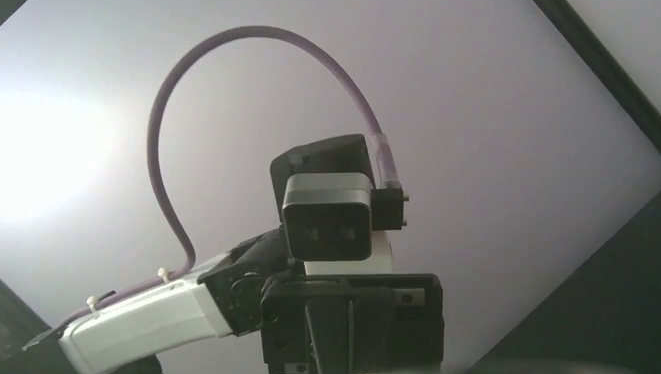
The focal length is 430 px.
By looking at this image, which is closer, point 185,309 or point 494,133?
point 185,309

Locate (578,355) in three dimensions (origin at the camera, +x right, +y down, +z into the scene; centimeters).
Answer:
(31.9, 21.7, 52.9)

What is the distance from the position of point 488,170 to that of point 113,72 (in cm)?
65.6

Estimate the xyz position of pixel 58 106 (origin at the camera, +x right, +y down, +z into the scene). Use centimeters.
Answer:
(-45.2, -13.5, 75.4)

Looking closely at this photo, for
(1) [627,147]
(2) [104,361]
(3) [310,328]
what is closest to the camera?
(3) [310,328]

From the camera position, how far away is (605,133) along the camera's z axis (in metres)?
0.721

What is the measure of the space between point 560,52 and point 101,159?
0.805 m

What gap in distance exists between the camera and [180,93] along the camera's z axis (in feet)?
2.443

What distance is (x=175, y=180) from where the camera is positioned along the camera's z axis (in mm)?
756

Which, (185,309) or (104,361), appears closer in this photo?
(185,309)

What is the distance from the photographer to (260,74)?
73.7 centimetres

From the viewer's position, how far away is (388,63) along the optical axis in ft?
2.386

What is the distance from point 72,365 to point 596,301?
63.6cm

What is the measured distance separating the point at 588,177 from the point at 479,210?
0.203 m

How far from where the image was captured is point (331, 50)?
2.394 feet

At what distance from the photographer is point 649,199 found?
28.63 inches

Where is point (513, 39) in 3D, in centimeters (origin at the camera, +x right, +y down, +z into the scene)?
(31.4, -25.3, 71.6)

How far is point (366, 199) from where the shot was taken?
0.677 feet

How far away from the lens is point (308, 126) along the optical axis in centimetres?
74.0

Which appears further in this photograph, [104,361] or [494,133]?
[494,133]

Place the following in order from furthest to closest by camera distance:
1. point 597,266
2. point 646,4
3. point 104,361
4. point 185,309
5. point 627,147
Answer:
1. point 627,147
2. point 597,266
3. point 646,4
4. point 104,361
5. point 185,309

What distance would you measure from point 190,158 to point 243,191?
0.343 feet

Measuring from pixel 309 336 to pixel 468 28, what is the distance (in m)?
0.651
